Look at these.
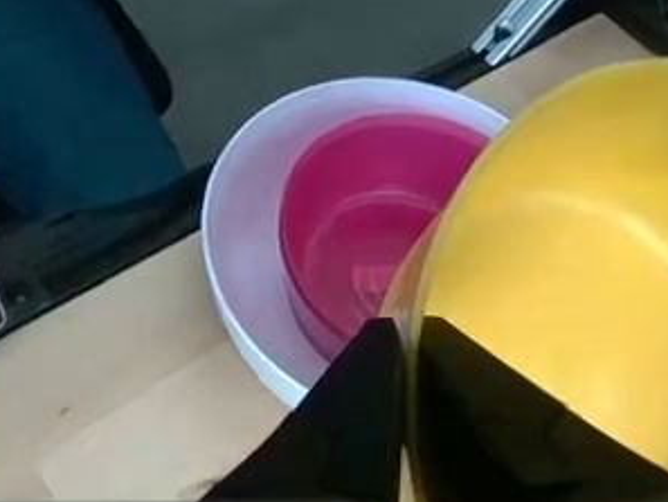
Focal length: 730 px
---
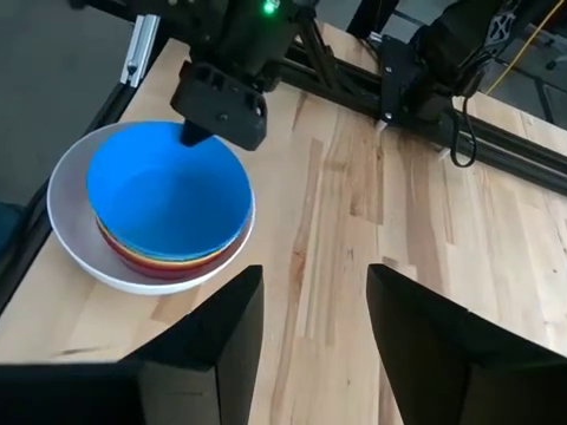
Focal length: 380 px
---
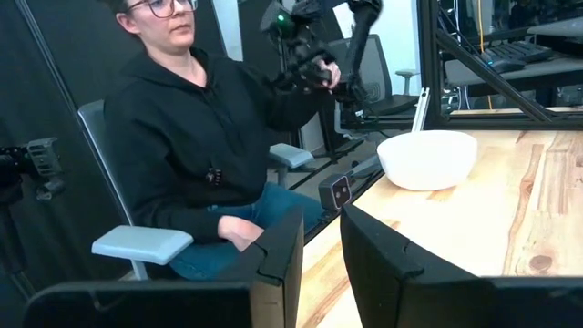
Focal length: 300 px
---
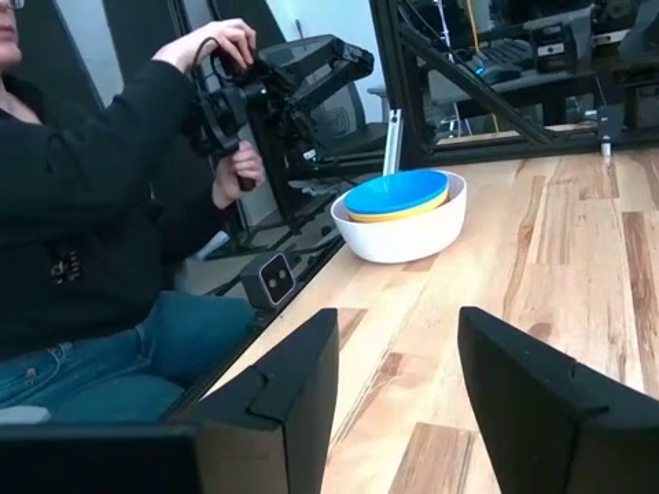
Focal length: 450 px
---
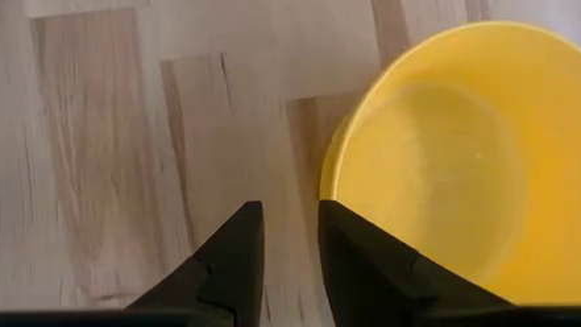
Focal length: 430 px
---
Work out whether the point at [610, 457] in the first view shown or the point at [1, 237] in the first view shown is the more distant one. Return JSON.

{"value": "point at [1, 237] in the first view shown"}

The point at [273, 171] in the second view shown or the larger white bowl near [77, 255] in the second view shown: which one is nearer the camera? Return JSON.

{"value": "larger white bowl near [77, 255] in the second view shown"}

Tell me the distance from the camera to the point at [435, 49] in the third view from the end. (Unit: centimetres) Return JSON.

{"value_cm": 71}

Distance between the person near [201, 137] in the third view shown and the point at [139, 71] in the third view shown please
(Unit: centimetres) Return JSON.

{"value_cm": 18}

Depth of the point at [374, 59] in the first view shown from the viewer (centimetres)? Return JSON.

{"value_cm": 151}

